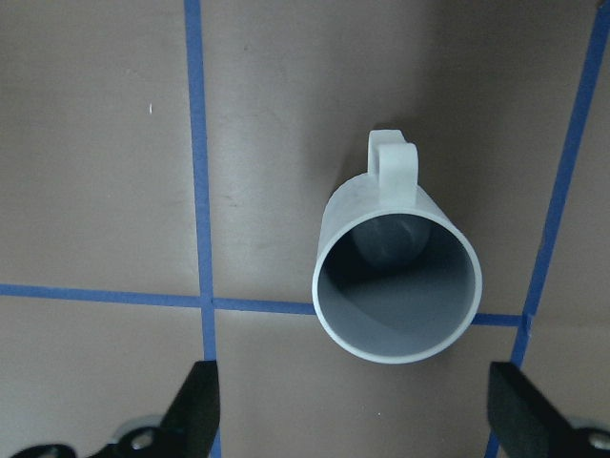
Prompt: how much deeper in the frame is the point at (104, 436) than the point at (91, 259)
A rough figure will do.
Response: 72 mm

Prompt: How much distance separates the camera from the point at (286, 21)? A rough figure will do.
Response: 264 mm

Prompt: How far is the point at (103, 405) from where the picture was taken? A rough figure will do.
Response: 390 mm

Prompt: What is the depth value of the point at (194, 343)? A rough figure will do.
Response: 359 mm

Prompt: Is the point at (281, 69) less than 200 mm out from the lens?
Response: no

